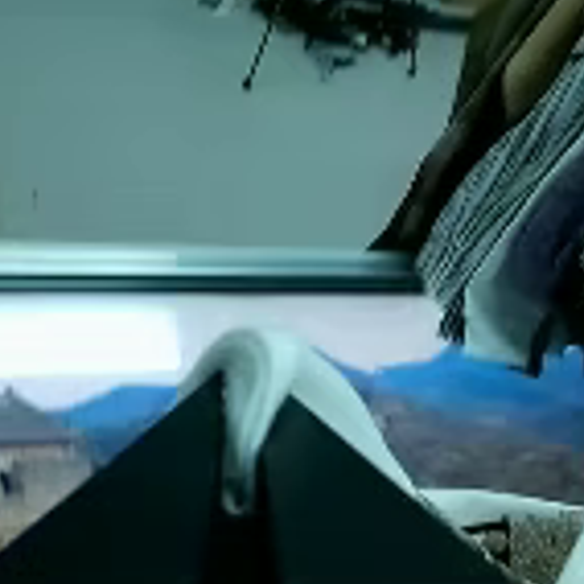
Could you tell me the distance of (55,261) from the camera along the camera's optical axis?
1.20m

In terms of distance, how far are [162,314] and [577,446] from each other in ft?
1.65

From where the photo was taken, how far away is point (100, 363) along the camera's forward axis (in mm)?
1053

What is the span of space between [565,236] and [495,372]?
0.19m

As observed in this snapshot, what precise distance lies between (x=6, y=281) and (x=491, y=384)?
1.954ft

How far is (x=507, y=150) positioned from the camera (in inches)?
52.33

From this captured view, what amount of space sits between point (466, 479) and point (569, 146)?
438 millimetres

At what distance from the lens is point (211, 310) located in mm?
1198

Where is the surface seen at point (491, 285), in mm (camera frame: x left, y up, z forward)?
(-257, 8, 1304)

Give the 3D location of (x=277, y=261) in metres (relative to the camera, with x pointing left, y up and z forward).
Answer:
(0.020, 0.042, 1.343)

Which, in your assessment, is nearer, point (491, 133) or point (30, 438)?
point (30, 438)

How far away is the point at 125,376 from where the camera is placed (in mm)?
1049

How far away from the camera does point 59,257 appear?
3.960 ft

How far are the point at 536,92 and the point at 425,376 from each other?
1.339ft

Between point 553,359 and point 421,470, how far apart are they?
335 mm

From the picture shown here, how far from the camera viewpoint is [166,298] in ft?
3.90

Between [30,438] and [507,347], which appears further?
[507,347]

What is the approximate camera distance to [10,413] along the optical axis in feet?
3.12

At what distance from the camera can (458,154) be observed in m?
1.41

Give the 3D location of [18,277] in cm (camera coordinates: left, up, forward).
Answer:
(32.1, 1.7, 114.2)
